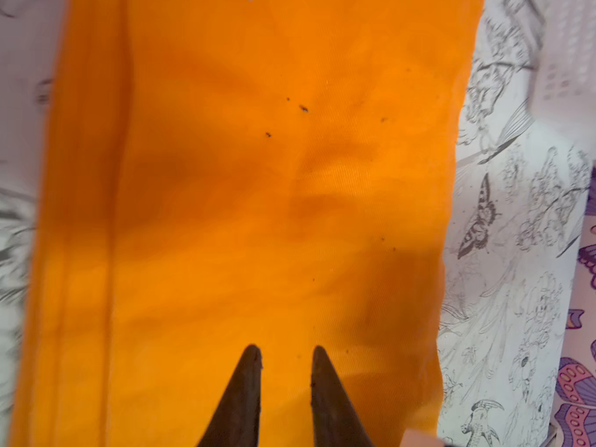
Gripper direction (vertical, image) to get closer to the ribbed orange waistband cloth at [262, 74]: up.
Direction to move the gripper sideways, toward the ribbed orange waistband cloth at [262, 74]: left.
